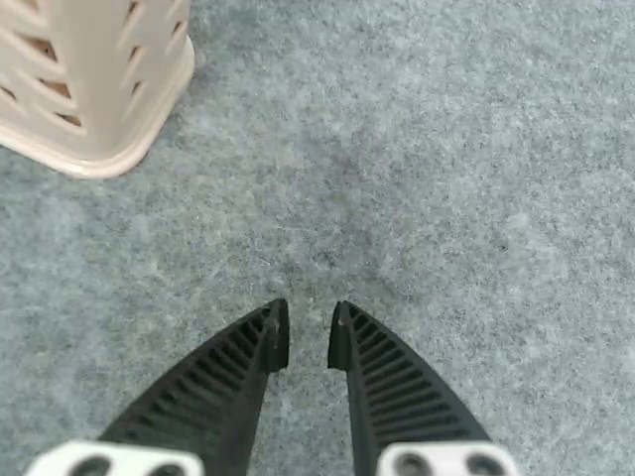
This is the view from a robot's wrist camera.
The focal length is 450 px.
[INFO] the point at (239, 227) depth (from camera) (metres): 0.16
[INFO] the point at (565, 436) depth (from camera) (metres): 0.18
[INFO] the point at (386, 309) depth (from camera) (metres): 0.17
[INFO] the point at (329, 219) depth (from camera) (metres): 0.18
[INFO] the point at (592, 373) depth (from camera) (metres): 0.20
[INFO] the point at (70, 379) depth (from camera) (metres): 0.13
